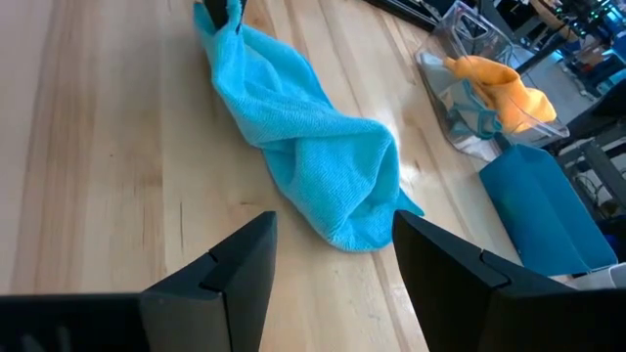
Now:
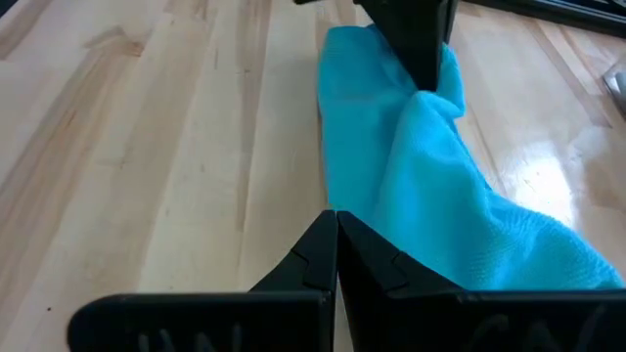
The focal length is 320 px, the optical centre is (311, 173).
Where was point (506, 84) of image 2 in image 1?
[361, 51]
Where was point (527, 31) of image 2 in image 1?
[374, 17]
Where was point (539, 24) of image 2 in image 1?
[381, 13]
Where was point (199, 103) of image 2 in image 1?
[166, 39]
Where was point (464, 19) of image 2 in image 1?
[339, 2]
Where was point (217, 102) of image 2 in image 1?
[179, 40]
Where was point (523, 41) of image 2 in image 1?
[372, 24]
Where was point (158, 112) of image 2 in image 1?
[139, 43]
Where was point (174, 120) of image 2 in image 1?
[153, 50]
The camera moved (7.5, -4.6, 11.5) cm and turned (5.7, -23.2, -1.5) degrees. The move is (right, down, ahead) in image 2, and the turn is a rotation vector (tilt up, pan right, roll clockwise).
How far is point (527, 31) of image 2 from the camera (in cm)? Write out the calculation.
Match in image 1: (374, 17)
Lens distortion: small
Corrected for the turn = (374, 17) rotated by (-5.7, 23.2, 1.5) degrees = (527, 34)
Parallax in y = 34 - 31 = 3 px, too small to triangulate
Depth ≈ 40.1 cm
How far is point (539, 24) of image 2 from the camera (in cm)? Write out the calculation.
Match in image 1: (381, 13)
Lens distortion: small
Corrected for the turn = (381, 13) rotated by (-5.7, 23.2, 1.5) degrees = (536, 29)
Parallax in y = 29 - 24 = 5 px, too small to triangulate
Depth ≈ 42.1 cm
